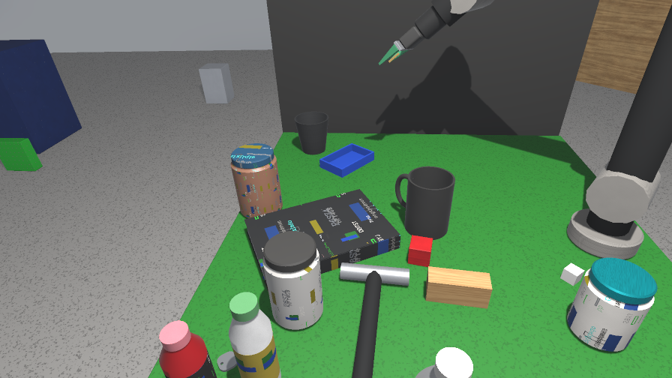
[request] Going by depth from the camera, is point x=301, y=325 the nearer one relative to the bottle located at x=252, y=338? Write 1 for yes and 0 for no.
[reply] 0
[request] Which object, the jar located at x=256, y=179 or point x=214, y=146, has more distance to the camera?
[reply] Point x=214, y=146.
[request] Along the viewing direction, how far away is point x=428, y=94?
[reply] 106.5 centimetres.
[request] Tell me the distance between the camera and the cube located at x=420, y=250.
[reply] 63.4 centimetres.
